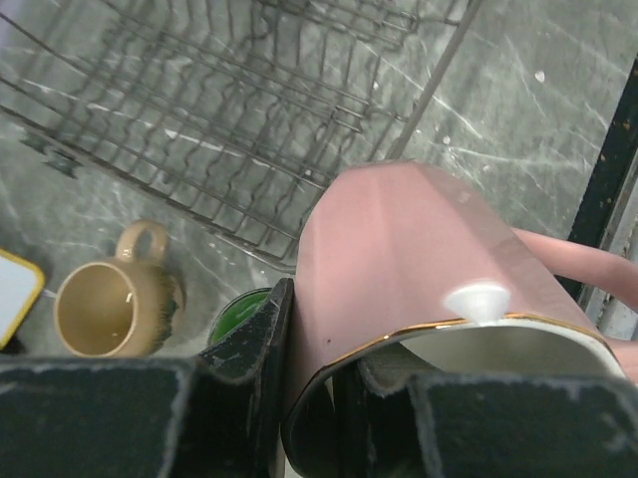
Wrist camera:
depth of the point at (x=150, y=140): 0.445 m
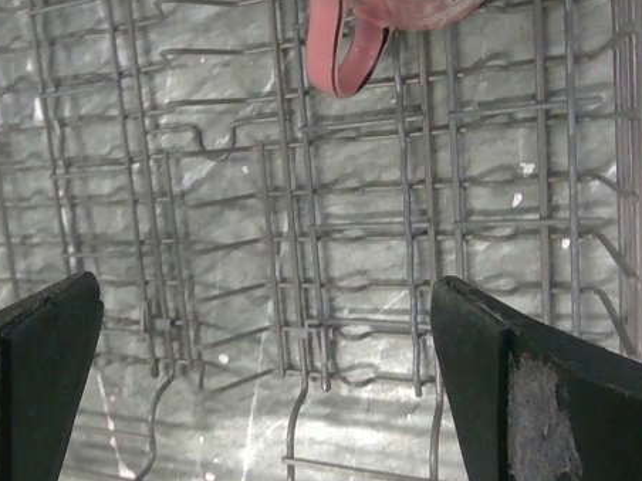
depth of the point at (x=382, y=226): 0.321 m
